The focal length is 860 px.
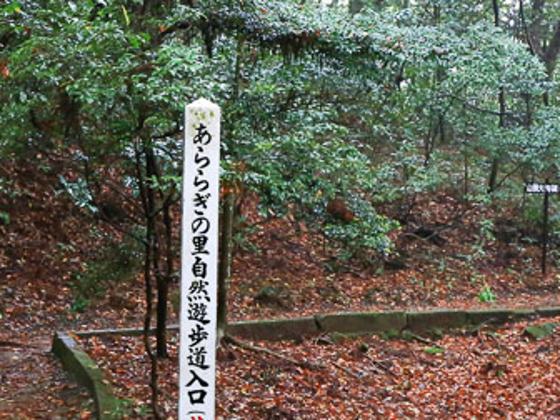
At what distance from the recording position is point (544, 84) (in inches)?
582

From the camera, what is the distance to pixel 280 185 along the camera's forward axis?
792cm

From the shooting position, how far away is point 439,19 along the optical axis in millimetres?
18039

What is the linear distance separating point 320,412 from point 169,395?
1474 mm

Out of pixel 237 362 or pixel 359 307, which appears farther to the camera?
pixel 359 307

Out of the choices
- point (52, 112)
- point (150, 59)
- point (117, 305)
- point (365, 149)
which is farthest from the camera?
point (365, 149)

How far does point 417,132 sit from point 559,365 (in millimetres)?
6249

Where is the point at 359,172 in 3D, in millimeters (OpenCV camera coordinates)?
(830, -381, 9121)

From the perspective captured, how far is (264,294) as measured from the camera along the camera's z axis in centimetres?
1249

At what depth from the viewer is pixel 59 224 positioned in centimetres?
1338

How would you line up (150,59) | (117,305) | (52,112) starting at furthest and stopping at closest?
(117,305) → (52,112) → (150,59)

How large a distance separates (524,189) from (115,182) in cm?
775

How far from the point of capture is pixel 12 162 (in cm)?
1431

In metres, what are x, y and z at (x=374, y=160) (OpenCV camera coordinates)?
(1.76, -0.90, 16.28)

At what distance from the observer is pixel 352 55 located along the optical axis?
837 centimetres

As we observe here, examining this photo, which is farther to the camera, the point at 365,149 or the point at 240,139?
the point at 365,149

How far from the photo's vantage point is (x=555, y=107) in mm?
15170

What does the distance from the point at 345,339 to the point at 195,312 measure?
6.15m

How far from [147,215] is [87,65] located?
1247mm

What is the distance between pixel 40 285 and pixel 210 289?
7.27 m

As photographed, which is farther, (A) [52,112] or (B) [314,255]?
(B) [314,255]

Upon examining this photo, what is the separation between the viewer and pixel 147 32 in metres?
6.91

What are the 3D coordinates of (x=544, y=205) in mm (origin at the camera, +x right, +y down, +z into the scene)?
(4826, -54, 15865)
